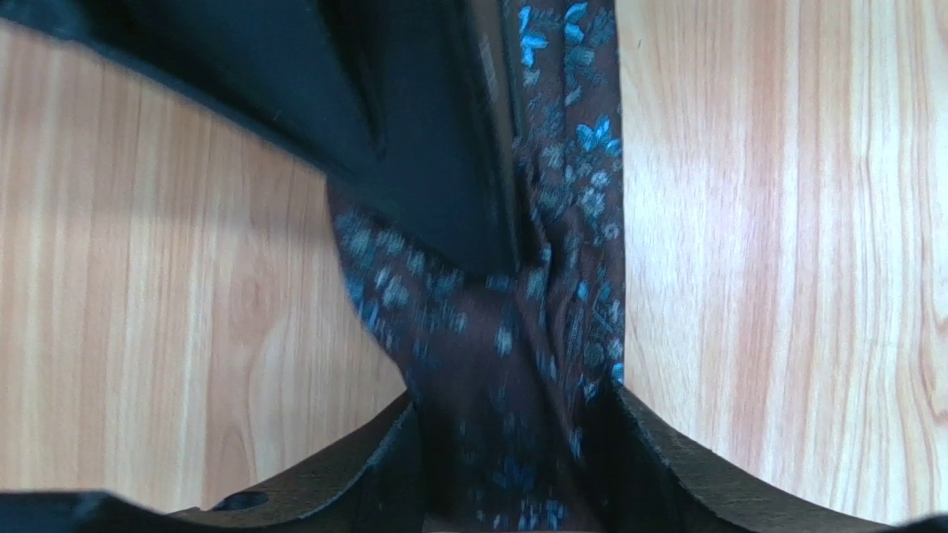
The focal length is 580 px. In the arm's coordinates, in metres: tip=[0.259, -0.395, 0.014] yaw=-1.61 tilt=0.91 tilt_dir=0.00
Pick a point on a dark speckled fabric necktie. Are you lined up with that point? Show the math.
Dark speckled fabric necktie: at (501, 344)
Where the gripper would land, going straight down: (520, 398)
Error right in the image ≈ -0.004 m
Error up in the image ≈ 0.014 m
Image right, in the arm's axes = (cos(yaw), sin(yaw)) = (cos(-1.61), sin(-1.61)) = (-0.039, -0.999)
Image up, in the arm's axes = (-sin(yaw), cos(yaw)) = (0.999, -0.039)
Move = error right × image right + error up × image up = -0.004 × (-0.039, -0.999) + 0.014 × (0.999, -0.039) = (0.014, 0.003) m
Goal = tip + move = (0.259, -0.395) + (0.014, 0.003) = (0.273, -0.392) m
Length of the move = √(0.014² + 0.003²) = 0.014 m
Lined up (within 0.02 m)? 0.014 < 0.02, so yes
